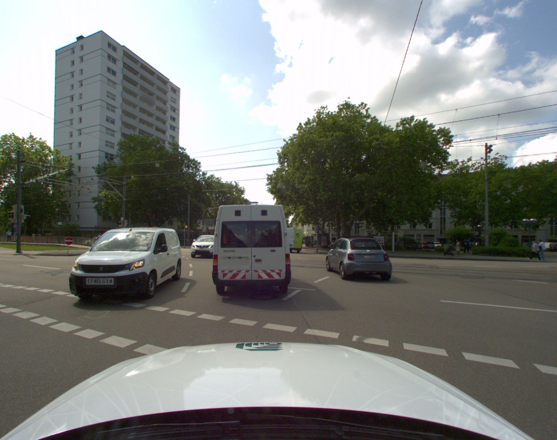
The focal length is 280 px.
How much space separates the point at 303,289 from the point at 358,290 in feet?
5.07

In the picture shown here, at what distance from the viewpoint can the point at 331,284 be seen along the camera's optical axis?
898 centimetres

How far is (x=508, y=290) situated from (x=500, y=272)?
561 centimetres

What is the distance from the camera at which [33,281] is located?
359 inches

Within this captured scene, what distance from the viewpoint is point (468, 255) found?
29.1 meters

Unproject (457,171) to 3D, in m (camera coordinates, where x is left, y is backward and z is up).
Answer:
(-36.80, -62.83, 9.84)

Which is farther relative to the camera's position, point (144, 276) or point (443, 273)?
point (443, 273)

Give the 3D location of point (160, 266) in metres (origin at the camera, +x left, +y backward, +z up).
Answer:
(3.21, -7.32, -1.24)

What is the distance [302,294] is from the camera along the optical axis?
7.28 m

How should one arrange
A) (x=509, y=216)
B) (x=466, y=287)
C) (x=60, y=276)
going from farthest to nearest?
(x=509, y=216) → (x=60, y=276) → (x=466, y=287)

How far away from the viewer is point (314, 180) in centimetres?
3387

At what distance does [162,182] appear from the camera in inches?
2044

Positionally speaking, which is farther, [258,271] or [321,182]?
[321,182]

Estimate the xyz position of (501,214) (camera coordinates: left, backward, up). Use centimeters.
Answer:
(-3990, -5483, 82)

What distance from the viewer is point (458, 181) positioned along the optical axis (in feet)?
189

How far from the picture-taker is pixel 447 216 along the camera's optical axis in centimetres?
7910

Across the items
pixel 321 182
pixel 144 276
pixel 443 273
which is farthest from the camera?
pixel 321 182

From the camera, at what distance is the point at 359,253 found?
981cm

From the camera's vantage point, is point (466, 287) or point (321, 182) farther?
point (321, 182)

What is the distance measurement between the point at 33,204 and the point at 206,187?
33.2 metres

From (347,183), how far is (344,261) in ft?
82.1

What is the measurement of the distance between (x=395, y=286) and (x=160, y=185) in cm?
4911

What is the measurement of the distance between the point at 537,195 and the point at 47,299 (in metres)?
68.1
